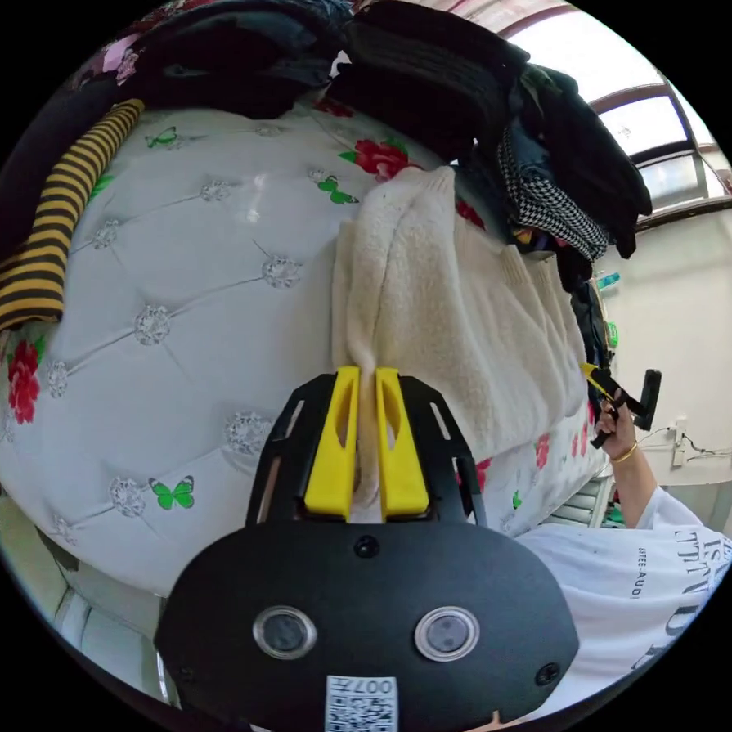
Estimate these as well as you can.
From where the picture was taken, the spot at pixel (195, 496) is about 14.6 centimetres away.
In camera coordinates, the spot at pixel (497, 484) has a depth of 32.1 centimetres.
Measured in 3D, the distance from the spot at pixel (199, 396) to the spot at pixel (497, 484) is 43.4 centimetres.
